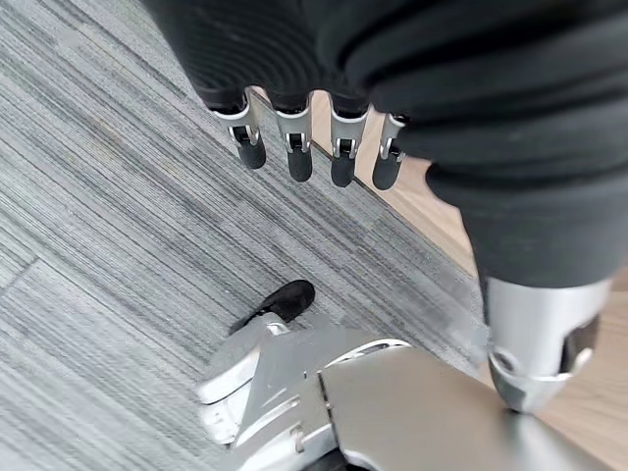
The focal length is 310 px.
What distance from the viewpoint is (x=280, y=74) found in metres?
0.081

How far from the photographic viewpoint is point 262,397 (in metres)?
0.174

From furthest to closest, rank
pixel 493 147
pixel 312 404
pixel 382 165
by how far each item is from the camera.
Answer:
pixel 382 165
pixel 312 404
pixel 493 147

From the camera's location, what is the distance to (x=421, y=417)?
0.103m

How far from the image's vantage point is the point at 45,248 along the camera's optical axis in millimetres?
543

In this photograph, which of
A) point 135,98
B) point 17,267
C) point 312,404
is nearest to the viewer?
point 312,404

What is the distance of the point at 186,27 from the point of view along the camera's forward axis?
7.1cm

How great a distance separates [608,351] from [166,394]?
2.377 ft

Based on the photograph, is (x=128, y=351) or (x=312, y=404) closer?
(x=312, y=404)

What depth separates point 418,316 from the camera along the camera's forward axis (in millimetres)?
685

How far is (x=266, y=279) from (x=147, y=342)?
23.8 centimetres

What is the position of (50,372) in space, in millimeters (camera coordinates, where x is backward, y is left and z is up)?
(-522, 454, -202)

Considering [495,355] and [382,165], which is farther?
[382,165]

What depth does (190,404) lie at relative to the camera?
0.561 m

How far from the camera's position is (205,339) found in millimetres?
580

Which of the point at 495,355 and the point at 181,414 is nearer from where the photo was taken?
the point at 495,355

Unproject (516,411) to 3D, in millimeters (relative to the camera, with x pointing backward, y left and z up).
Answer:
(-98, -62, -50)

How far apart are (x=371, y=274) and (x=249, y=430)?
0.552 m

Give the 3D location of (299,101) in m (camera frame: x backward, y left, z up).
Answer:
(-0.145, 0.009, 0.071)

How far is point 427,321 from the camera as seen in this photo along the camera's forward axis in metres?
0.688

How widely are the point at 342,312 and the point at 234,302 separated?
0.728 ft

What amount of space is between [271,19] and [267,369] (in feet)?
0.718

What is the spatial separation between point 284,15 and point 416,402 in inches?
4.70
